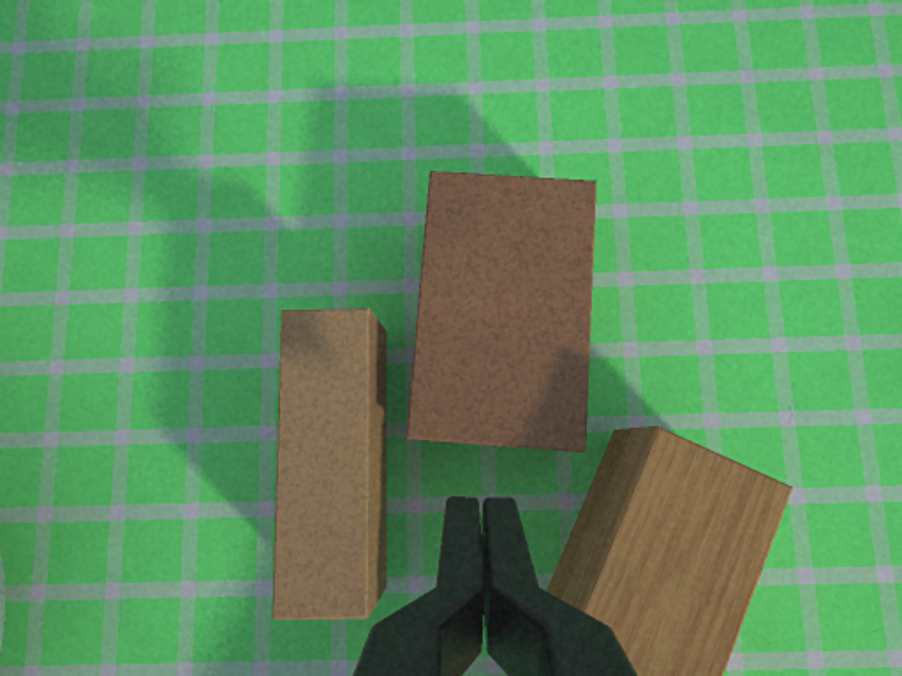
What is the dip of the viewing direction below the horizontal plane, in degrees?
80
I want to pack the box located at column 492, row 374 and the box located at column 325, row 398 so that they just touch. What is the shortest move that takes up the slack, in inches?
0.4
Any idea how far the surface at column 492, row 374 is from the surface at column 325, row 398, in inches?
2.1
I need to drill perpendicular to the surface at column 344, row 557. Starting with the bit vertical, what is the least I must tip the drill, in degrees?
0
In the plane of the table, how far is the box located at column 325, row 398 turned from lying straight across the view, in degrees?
89
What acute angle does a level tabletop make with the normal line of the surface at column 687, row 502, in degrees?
90
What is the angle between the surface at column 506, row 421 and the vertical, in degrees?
90
